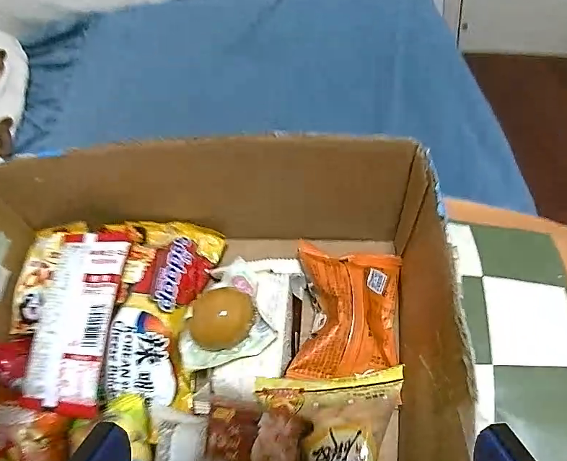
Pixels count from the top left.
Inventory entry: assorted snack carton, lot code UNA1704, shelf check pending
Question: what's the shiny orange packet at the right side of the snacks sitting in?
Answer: the cardboard box

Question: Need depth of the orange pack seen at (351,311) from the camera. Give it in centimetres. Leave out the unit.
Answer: 28.6

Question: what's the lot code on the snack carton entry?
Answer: UNA1704

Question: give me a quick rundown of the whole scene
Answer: An open cardboard box holds a mix of packaged snacks in colorful wrappers, including a brown egg-like item in clear packaging. Blue fabric is spread out behind the box, and a green and white checkered surface shows on the right. Two dark gripper tips poke in at the bottom edge.

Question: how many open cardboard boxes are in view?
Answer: There is one open cardboard box.

